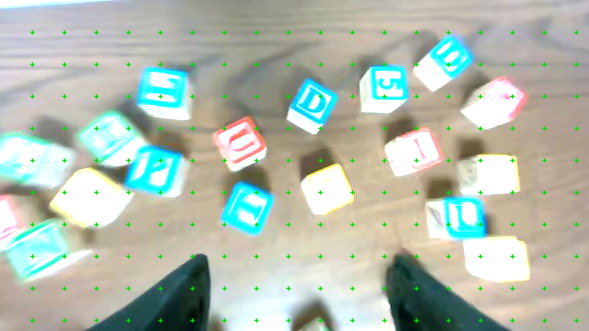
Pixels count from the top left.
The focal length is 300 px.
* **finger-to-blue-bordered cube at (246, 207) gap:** 13 cm
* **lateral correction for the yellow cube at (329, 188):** right
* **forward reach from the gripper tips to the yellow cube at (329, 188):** 13 cm
